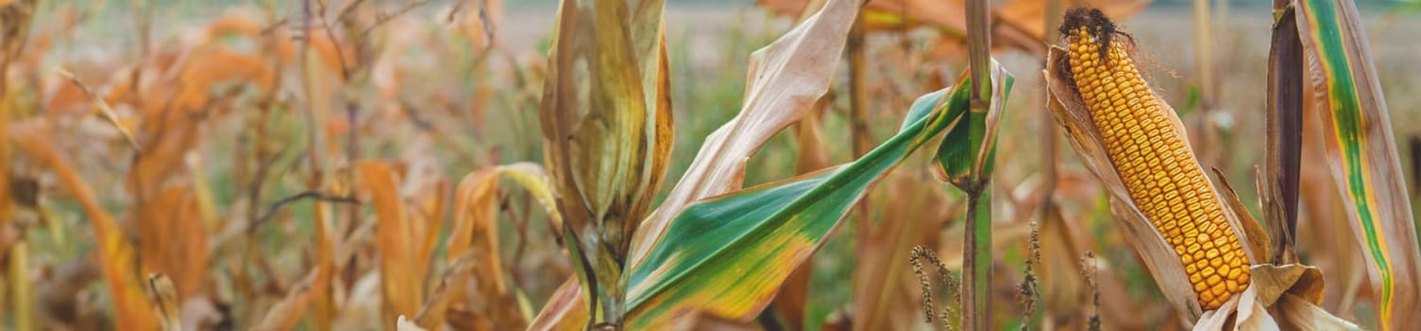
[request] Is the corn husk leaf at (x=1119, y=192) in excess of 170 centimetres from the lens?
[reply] no
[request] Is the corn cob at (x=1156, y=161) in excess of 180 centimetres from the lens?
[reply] no
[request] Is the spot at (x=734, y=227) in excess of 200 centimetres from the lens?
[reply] no
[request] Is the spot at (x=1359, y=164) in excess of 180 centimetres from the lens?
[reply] no
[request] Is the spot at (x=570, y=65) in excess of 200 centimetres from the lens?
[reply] no
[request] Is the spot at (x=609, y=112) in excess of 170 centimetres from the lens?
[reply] no
